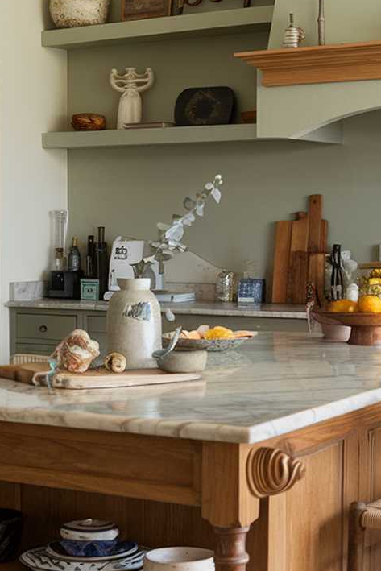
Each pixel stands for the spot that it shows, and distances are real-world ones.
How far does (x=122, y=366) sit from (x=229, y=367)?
0.39 metres

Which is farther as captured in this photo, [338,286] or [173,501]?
[338,286]

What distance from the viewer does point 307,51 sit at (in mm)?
4875

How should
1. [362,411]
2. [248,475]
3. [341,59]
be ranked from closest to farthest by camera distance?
1. [248,475]
2. [362,411]
3. [341,59]

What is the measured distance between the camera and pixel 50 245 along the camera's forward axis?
602 cm

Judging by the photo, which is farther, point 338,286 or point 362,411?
point 338,286

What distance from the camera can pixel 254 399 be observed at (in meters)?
2.46

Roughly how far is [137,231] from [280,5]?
1.46 metres

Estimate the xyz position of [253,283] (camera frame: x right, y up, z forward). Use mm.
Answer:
(300, 7, 5553)

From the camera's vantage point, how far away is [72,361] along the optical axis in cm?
272

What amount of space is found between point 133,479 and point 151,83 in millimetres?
3825

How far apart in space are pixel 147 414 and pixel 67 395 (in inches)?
12.9

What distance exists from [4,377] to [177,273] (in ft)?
9.97

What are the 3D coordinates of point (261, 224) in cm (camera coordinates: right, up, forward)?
(34, 30, 564)

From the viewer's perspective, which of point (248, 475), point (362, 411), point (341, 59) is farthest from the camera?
point (341, 59)

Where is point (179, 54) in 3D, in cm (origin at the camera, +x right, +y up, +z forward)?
(-6, 116, 583)

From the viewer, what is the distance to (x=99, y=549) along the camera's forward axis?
2524mm

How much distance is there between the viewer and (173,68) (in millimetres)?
5848

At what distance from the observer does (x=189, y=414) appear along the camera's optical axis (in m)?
2.27

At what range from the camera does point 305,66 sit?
4.94 meters

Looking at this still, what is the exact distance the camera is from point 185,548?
2.53 m

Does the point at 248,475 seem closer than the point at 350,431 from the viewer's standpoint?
Yes

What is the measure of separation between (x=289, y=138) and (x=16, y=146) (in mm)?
1412
